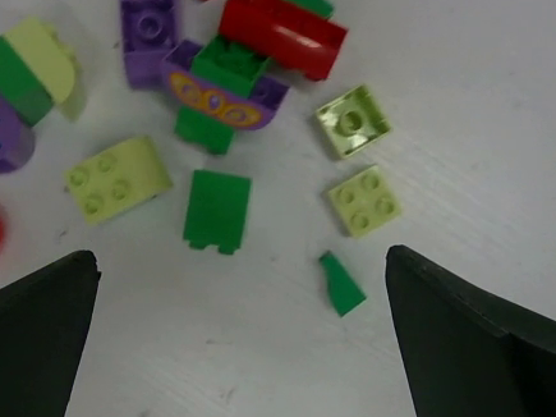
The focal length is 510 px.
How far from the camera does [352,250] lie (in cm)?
30.1

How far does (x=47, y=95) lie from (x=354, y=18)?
0.18 m

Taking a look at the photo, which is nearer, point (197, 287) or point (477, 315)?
point (477, 315)

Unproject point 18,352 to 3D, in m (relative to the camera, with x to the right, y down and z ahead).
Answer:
(-0.053, 0.029, 0.101)

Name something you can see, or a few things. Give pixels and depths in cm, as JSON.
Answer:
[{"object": "dark green brick", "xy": [217, 209], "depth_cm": 26.9}]

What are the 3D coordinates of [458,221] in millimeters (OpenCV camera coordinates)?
(106, 8, 302)

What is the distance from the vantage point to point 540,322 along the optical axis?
9.0 cm

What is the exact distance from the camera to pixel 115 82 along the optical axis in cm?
29.2

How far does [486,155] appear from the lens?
0.30 metres

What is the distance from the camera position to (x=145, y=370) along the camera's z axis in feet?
0.99

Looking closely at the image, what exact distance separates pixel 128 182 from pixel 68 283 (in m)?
0.14

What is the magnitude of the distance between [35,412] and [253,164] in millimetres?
205

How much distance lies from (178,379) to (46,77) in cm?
18.7

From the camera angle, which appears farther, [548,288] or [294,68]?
[548,288]

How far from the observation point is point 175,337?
0.30 meters

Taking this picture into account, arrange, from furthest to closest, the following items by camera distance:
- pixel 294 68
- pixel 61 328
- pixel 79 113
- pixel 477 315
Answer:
pixel 79 113, pixel 294 68, pixel 61 328, pixel 477 315

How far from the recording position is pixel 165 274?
0.30 metres

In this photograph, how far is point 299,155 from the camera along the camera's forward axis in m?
0.30
